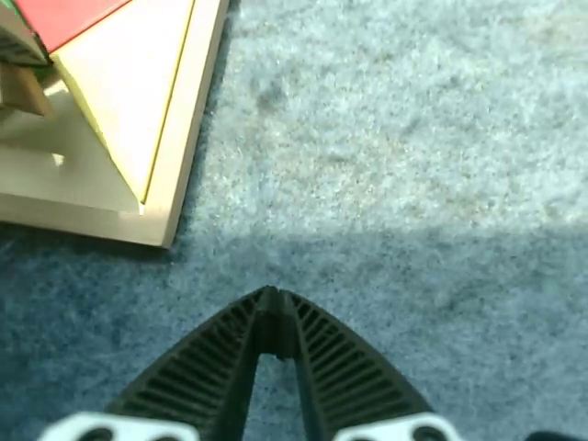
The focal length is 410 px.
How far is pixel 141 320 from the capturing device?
141mm

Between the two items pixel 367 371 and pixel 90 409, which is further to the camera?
pixel 90 409

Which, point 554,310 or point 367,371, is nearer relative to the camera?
point 367,371

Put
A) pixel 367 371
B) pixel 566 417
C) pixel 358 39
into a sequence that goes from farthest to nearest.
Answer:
pixel 358 39 → pixel 566 417 → pixel 367 371

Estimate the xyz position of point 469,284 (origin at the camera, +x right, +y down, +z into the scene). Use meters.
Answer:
(0.054, 0.021, 0.137)

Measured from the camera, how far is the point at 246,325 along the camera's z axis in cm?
10.8

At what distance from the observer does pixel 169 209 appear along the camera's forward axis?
0.139 meters

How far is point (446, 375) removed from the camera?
132 mm

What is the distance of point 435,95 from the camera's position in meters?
0.150

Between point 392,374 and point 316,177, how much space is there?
7.6 cm

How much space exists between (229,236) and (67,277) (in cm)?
5.8

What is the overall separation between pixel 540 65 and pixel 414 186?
65 mm

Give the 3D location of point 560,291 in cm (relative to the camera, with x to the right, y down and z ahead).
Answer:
(8.3, 2.3, 13.5)

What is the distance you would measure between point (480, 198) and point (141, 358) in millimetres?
127

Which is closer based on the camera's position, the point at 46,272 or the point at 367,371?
the point at 367,371

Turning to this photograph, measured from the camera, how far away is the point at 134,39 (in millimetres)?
151

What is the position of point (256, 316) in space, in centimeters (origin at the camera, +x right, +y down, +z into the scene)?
(-1.3, 2.5, 11.0)

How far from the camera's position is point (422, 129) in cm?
14.8

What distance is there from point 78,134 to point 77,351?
7.5cm

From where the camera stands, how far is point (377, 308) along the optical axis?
0.452 feet

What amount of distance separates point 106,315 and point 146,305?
0.014 meters

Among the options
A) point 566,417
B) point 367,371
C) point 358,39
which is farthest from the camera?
point 358,39

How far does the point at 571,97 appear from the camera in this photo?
147 millimetres
